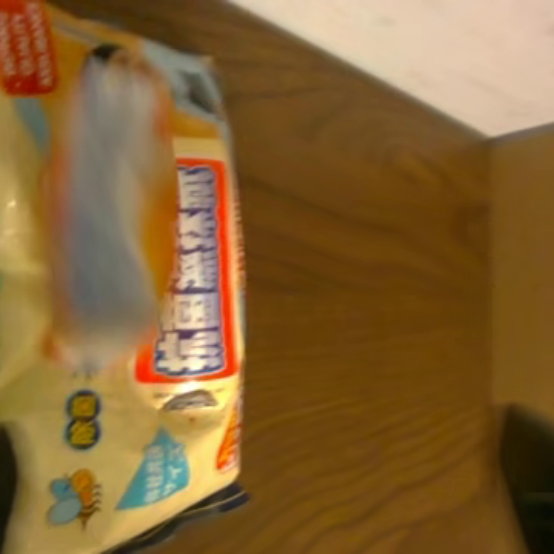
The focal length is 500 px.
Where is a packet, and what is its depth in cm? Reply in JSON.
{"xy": [120, 413], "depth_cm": 16.0}
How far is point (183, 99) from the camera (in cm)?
17.4
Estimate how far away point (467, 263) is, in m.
0.454
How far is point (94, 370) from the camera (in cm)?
15.3
